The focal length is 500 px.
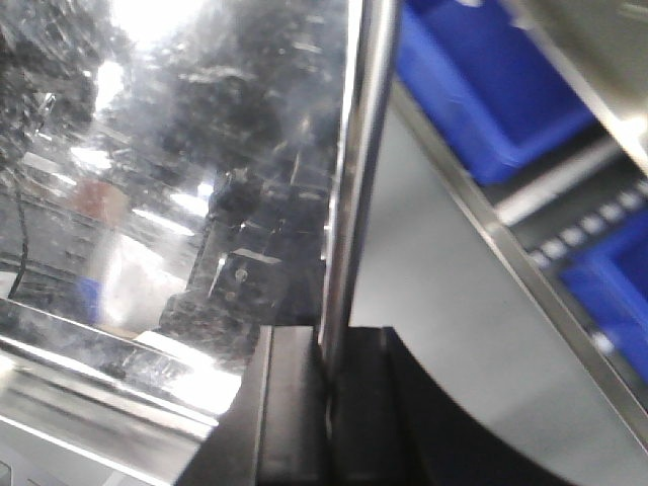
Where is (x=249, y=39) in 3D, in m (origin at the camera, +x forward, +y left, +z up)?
(0.156, 0.023, 0.058)

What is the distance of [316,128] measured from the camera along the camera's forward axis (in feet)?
0.543

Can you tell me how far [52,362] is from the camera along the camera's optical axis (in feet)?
0.867

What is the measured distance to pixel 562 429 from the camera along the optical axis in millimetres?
952

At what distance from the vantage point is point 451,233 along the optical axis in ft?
3.298

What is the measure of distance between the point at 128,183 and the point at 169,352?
0.084m

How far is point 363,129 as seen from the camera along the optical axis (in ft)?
0.322

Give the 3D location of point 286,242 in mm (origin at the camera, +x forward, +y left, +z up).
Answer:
(171, 13, -6)

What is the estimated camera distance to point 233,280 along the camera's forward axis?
18.5 cm

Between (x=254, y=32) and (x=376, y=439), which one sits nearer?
(x=376, y=439)

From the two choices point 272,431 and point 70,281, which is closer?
point 272,431

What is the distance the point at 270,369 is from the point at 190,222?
0.093m

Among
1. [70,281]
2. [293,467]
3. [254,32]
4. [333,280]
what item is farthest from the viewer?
[70,281]

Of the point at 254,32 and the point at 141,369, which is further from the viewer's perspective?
the point at 141,369

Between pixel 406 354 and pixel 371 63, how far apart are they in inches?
2.23

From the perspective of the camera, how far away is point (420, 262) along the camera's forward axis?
3.493 feet

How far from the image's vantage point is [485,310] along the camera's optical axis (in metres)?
0.994

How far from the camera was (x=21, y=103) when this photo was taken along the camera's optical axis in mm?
198

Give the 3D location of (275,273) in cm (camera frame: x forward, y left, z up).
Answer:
(18.0, 1.7, -1.7)

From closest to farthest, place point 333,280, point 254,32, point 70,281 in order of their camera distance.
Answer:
point 333,280 → point 254,32 → point 70,281

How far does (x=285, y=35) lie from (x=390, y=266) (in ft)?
3.365

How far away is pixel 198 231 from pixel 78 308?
79 millimetres

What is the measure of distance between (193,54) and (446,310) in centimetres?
95.3
